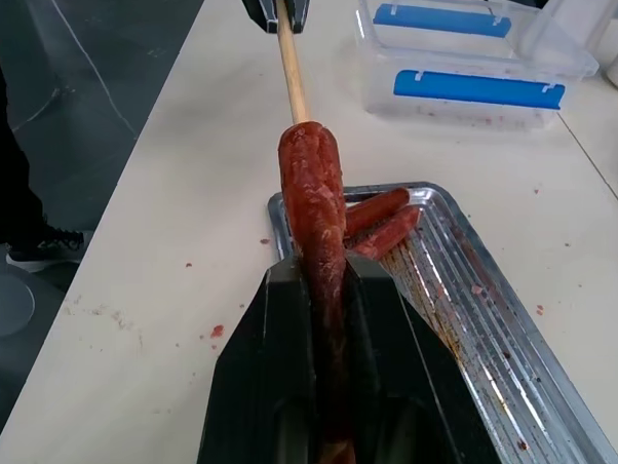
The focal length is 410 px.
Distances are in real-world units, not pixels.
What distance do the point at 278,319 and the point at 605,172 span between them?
411 mm

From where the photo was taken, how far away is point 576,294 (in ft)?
0.884

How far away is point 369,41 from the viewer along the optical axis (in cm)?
34.4

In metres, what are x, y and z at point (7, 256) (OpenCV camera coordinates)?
(-0.837, 0.067, 1.094)

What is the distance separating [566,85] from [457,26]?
0.151 meters

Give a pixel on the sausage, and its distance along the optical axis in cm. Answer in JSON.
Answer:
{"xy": [312, 192], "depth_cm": 9.1}

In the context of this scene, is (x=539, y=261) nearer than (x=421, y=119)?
Yes

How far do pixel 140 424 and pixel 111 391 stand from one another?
21 mm

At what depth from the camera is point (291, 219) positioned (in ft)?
0.308

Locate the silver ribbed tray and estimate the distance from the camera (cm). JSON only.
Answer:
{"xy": [471, 326], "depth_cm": 22.8}

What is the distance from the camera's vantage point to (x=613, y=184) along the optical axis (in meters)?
0.356

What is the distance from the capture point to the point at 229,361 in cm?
6.3

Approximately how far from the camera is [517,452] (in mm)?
187

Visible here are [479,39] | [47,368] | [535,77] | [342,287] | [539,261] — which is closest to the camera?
[342,287]

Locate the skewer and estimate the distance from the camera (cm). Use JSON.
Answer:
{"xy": [288, 64], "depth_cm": 14.0}

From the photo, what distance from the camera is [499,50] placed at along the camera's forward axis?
48.3 centimetres

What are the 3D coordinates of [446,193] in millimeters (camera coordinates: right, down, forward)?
(99, -28, 295)

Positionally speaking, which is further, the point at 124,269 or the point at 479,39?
the point at 479,39

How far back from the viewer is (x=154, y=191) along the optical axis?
0.898 ft

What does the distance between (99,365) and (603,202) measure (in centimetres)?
38.6
